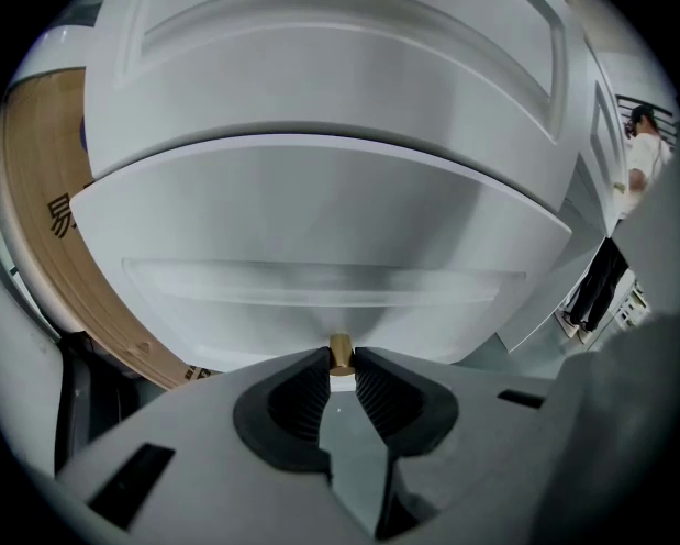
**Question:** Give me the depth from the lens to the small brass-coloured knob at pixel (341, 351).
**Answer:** 0.110 m

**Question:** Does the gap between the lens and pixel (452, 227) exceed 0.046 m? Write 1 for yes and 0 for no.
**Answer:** 1

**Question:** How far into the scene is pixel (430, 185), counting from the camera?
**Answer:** 0.060 m

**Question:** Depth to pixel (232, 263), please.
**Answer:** 0.085 m

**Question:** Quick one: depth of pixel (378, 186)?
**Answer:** 0.066 m

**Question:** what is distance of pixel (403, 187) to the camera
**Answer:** 0.066 m

